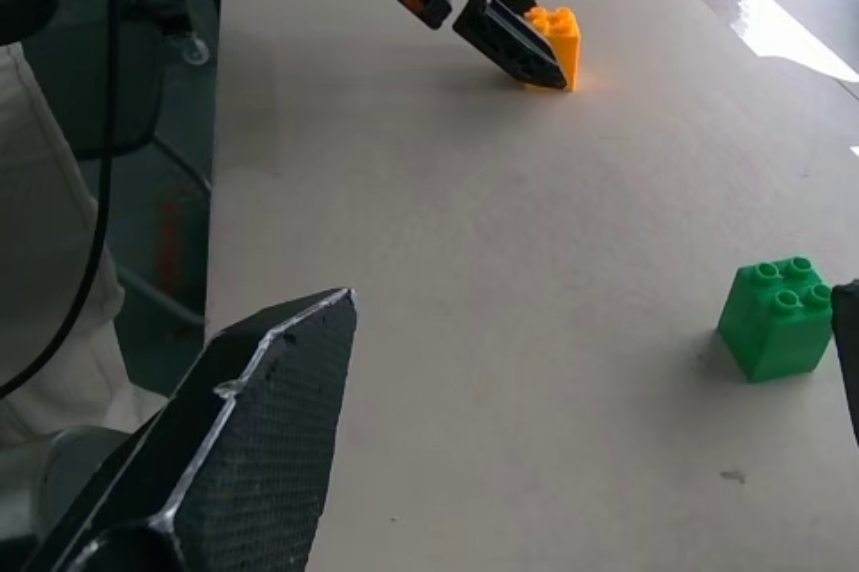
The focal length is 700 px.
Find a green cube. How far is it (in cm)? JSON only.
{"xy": [776, 316], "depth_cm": 25.9}
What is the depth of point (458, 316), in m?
0.296
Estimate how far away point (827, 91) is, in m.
0.453
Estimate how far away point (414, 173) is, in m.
0.361
